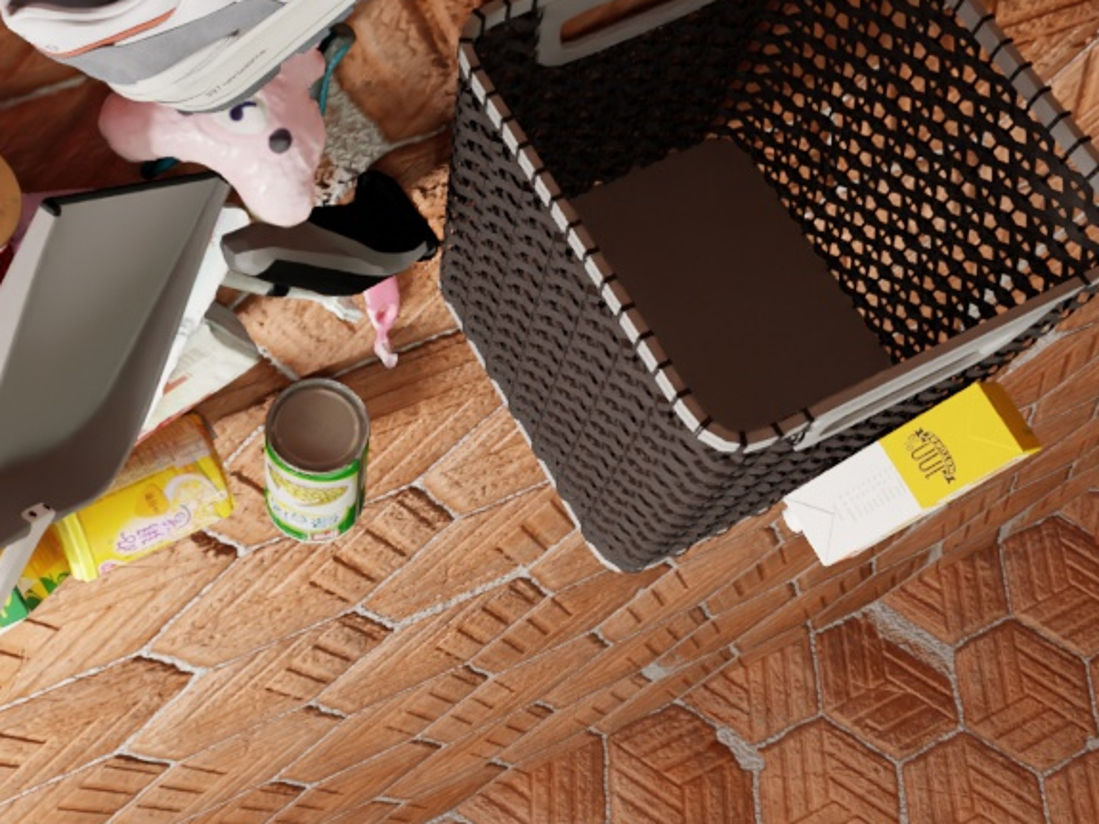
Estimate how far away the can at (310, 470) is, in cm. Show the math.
Opposite edges: (316, 377), (316, 542)
Real size across the line of sight ≈ 10.7 cm
Size in pixels = 542 − 377 = 165 px
Focal length ≈ 1750 px
Depth = focal length × real size / size in pixels = 1750 × 10.7 / 165 = 113.5 cm
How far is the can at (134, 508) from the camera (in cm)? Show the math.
Opposite edges: (57, 537), (221, 459)
Real size across the line of sight ≈ 10.7 cm
Size in pixels = √((221 − 57)² + (537 − 459)²) = 182 px
Depth = focal length × real size / size in pixels = 1750 × 10.7 / 182 = 102.9 cm
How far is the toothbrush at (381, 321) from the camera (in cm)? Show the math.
Opposite edges: (380, 281), (390, 367)
Real size across the line of sight ≈ 5.2 cm
Size in pixels = √((390 − 380)² + (367 − 281)²) = 87 px
Depth = focal length × real size / size in pixels = 1750 × 5.2 / 87 = 104.6 cm
